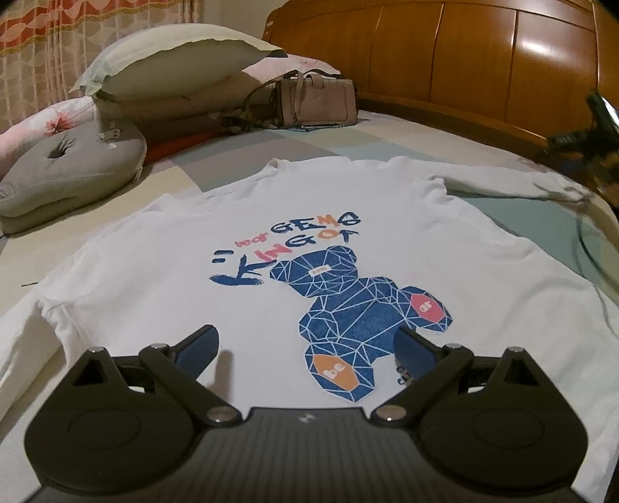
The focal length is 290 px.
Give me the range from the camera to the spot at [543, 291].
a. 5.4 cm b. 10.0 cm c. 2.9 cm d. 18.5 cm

d

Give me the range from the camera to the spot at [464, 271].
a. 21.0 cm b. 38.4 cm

a

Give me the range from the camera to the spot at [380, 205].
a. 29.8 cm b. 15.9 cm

a

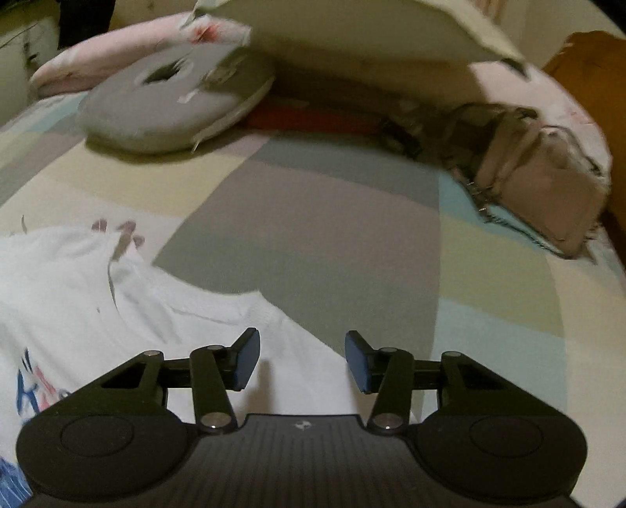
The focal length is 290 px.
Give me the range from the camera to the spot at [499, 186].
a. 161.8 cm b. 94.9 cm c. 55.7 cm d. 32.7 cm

d

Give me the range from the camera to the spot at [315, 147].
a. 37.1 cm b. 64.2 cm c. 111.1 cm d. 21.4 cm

a

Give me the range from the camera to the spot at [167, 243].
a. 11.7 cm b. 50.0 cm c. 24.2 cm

c

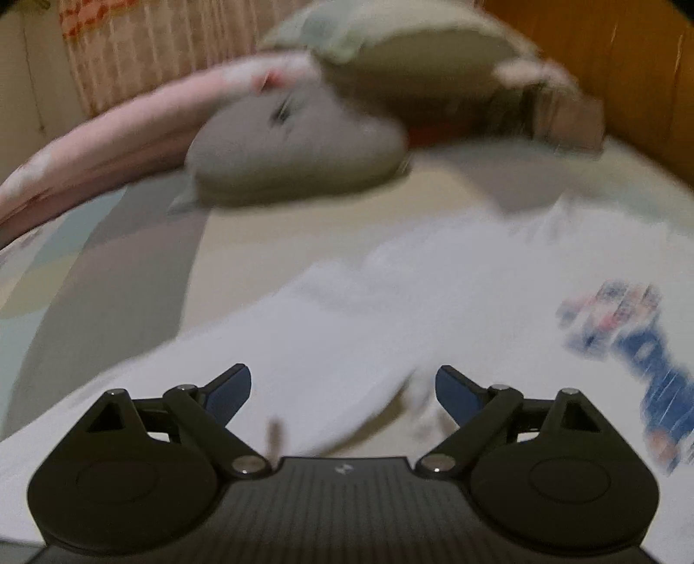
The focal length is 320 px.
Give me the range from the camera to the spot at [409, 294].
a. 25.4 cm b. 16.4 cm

a

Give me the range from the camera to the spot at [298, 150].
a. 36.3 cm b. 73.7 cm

a

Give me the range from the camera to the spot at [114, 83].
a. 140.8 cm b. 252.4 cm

a

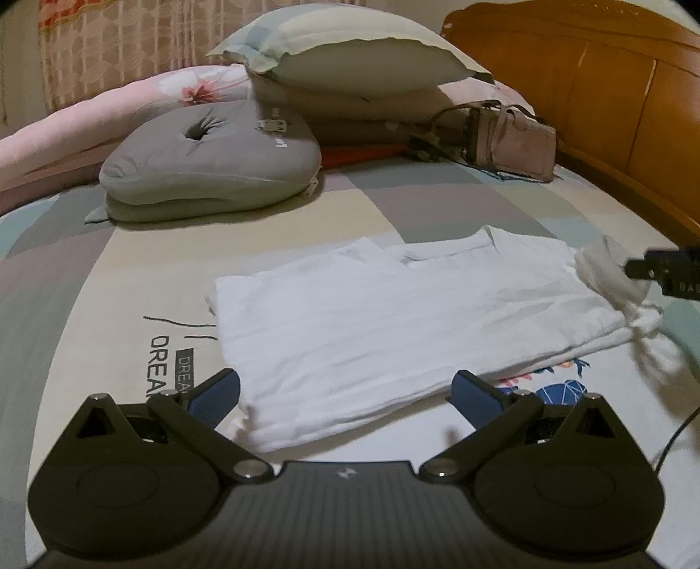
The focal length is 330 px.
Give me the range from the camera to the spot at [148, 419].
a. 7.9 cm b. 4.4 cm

a

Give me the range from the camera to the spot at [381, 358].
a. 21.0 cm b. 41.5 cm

a

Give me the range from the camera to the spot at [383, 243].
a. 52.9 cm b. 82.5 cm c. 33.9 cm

c

